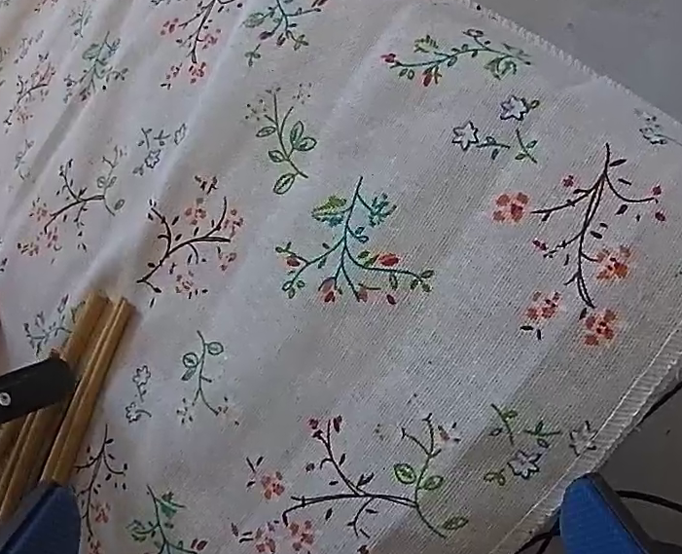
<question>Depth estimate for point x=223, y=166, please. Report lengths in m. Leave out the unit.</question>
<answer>0.236</answer>
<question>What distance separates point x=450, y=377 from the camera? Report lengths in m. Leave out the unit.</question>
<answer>0.173</answer>
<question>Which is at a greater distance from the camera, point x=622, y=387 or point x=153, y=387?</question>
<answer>point x=153, y=387</answer>
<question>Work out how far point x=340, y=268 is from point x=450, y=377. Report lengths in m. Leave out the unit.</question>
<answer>0.053</answer>
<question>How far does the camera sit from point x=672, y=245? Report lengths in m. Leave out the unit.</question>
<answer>0.152</answer>
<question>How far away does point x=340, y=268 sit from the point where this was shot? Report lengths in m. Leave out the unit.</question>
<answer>0.199</answer>
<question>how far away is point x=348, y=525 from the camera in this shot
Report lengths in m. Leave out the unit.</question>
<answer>0.175</answer>
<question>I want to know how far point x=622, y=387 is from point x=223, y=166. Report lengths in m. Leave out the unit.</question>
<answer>0.168</answer>
